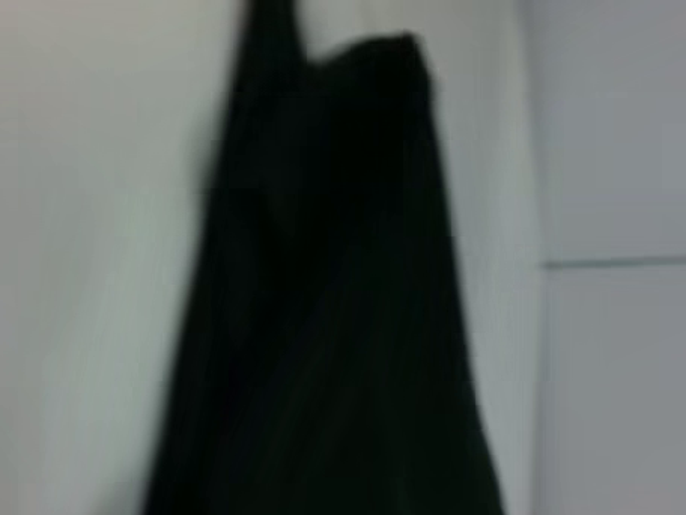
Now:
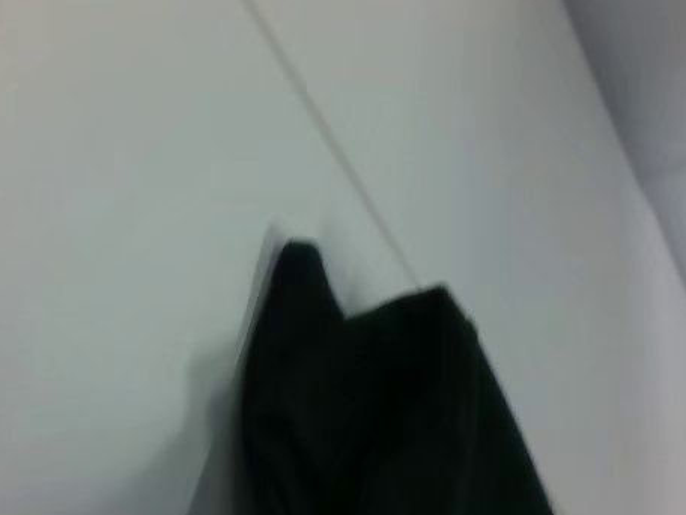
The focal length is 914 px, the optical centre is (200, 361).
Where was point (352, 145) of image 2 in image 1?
out of view
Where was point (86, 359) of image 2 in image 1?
out of view
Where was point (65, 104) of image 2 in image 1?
out of view
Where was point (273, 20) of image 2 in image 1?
out of view
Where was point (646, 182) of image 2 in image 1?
out of view
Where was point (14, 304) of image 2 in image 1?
out of view
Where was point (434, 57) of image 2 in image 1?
out of view
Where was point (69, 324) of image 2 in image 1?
out of view
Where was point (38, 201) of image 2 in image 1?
out of view
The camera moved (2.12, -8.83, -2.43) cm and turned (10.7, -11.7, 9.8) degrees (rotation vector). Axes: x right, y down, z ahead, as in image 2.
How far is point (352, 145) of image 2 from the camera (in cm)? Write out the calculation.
Match in image 1: out of view, so can't triangulate
Depth ≈ 39.3 cm
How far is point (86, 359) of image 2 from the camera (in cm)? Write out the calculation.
Match in image 1: out of view, so can't triangulate
Depth ≈ 22.8 cm
